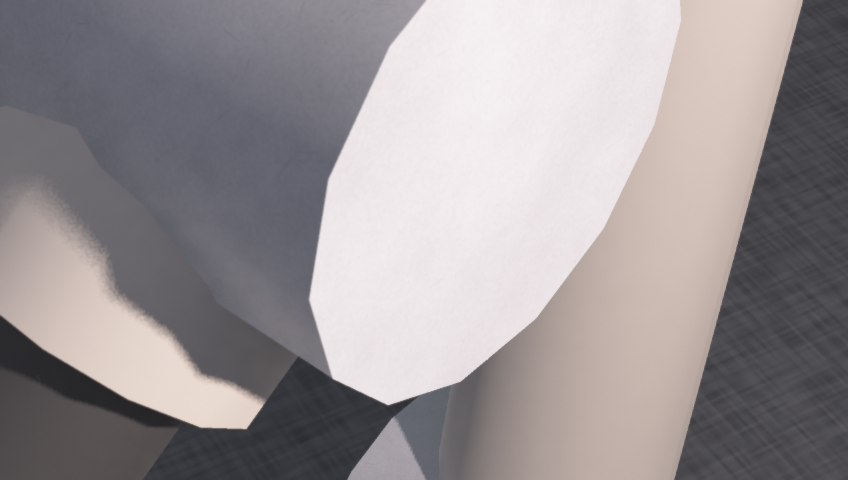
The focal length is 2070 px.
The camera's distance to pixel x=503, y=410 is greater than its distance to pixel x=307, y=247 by 33.0 cm.
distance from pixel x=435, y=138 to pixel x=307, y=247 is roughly 3.1 cm
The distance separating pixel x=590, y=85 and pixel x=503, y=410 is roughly 29.5 cm.
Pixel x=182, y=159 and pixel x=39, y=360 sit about 5.8 cm from each other.
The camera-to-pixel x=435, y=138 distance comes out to 36.0 cm.
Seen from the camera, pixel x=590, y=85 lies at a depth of 39.6 cm.
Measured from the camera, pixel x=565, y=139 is 39.8 cm away.
